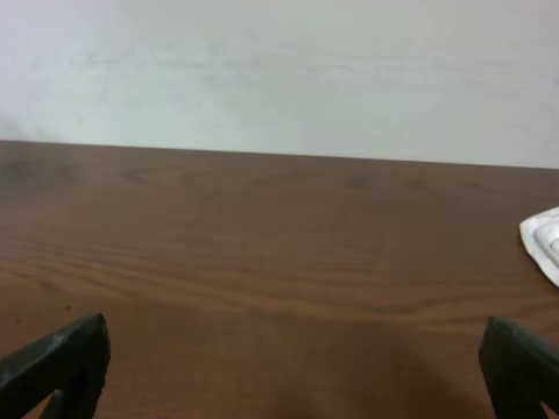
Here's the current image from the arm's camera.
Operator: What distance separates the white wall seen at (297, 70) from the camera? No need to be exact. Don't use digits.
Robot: fifty-six centimetres
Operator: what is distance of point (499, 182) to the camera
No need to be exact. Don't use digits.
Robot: fifty-two centimetres
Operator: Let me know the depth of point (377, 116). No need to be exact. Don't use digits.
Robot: fifty-seven centimetres
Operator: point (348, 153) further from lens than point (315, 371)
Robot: yep
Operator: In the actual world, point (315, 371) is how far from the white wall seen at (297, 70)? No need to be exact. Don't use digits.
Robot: forty-three centimetres
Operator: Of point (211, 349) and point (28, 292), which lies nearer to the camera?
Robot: point (211, 349)
